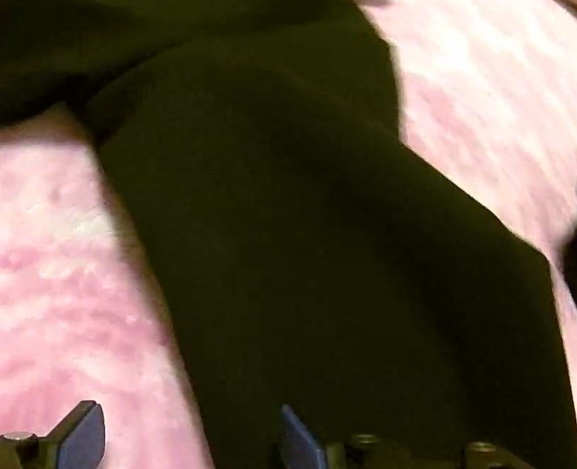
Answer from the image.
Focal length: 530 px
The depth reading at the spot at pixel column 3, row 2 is twenty-two centimetres.
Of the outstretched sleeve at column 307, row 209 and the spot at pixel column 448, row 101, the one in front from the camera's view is the outstretched sleeve at column 307, row 209.
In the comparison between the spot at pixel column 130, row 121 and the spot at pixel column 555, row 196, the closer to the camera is the spot at pixel column 130, row 121.
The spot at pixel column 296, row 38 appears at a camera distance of thirty-two centimetres.
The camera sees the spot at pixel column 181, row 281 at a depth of seventeen centimetres.
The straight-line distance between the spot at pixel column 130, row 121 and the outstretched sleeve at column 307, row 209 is nine centimetres.
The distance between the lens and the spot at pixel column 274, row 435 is fifteen centimetres.
